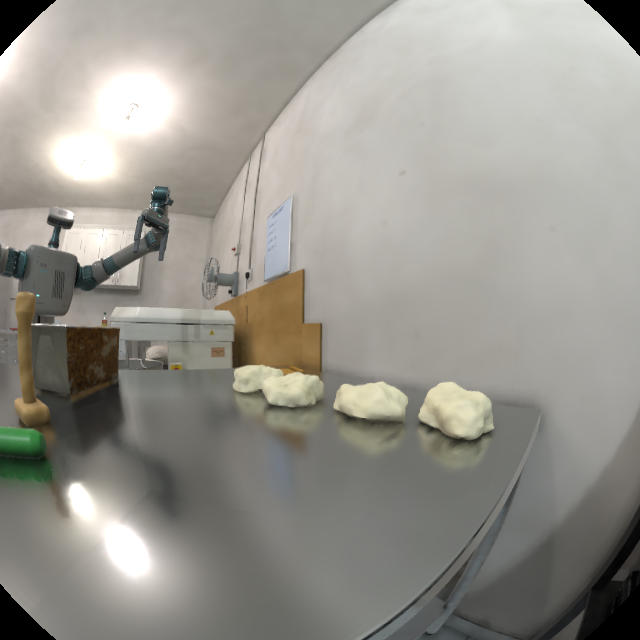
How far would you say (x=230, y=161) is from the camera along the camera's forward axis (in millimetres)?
2078

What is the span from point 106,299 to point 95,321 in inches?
13.30

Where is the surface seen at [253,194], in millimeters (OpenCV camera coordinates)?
(-532, -1003, 1778)

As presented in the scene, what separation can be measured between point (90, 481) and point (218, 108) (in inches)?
88.32

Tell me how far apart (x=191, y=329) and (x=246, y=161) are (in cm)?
182.9

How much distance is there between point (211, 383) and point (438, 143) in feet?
3.002

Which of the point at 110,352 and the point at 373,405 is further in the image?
the point at 110,352

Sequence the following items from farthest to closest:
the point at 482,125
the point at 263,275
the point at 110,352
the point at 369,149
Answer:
1. the point at 263,275
2. the point at 369,149
3. the point at 110,352
4. the point at 482,125

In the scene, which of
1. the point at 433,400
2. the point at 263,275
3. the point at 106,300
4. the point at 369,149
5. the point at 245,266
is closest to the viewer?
the point at 433,400

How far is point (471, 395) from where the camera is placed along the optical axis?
300 millimetres

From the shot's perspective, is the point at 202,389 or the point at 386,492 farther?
the point at 202,389

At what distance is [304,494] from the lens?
0.186 meters

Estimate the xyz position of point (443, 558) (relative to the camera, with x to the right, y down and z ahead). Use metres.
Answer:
(0.079, 0.153, 0.093)

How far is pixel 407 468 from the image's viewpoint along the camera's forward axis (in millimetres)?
224

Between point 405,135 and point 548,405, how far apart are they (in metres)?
0.809

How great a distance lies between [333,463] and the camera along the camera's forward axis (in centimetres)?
24.6

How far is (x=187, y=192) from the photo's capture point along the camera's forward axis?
2.544 metres

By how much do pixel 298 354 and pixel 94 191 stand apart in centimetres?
340.6

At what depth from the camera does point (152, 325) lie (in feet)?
4.030

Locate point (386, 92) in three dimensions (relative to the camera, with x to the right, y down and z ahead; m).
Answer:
(0.250, -0.854, 0.638)

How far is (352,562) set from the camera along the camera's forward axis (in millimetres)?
104

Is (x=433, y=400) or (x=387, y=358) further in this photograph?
(x=387, y=358)

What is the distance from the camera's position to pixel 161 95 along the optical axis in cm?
103.6
